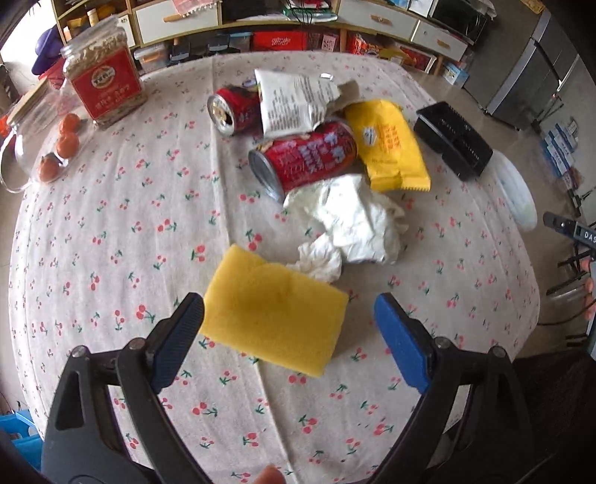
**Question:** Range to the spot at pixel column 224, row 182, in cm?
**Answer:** About 19.6 cm

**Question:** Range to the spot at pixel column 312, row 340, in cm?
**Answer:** About 12.8 cm

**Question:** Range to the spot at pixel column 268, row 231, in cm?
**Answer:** About 18.6 cm

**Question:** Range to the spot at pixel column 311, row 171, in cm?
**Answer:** About 16.8 cm

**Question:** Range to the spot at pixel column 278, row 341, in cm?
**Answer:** About 12.5 cm

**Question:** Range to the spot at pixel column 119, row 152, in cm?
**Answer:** About 20.3 cm

